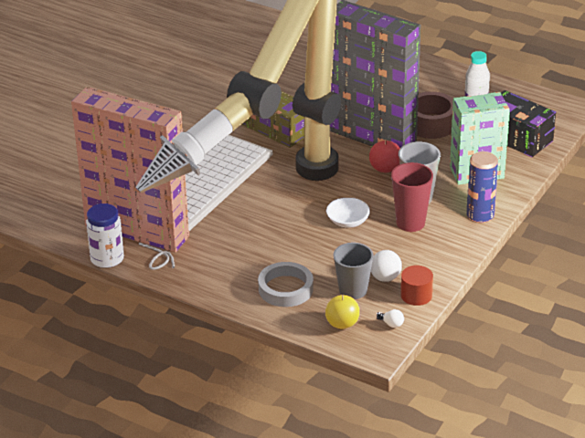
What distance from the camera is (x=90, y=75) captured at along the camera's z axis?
3671mm

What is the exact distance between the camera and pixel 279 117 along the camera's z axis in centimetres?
341.9

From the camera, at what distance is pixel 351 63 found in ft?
11.010

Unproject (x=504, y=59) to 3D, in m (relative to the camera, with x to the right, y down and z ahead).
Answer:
(0.604, -0.455, 4.905)

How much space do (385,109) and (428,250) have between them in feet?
1.119

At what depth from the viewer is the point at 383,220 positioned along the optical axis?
3253 mm

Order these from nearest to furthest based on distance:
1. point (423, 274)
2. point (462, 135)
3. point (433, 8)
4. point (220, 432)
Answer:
point (423, 274)
point (462, 135)
point (220, 432)
point (433, 8)

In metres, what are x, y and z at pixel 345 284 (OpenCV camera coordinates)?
(0.093, 0.116, 3.049)

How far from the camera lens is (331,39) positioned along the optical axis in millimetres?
3201

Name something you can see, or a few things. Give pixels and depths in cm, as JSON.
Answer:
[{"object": "jar", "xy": [104, 235], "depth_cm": 310.1}]

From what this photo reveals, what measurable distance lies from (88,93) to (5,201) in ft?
1.141

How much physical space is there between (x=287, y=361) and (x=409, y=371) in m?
0.277

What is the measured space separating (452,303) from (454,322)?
0.943 m

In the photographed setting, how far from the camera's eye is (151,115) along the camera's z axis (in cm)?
304.0

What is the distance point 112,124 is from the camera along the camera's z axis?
10.062ft

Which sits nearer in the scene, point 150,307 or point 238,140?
point 238,140

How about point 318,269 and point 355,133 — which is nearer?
point 318,269

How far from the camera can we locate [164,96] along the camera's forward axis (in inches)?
141.80
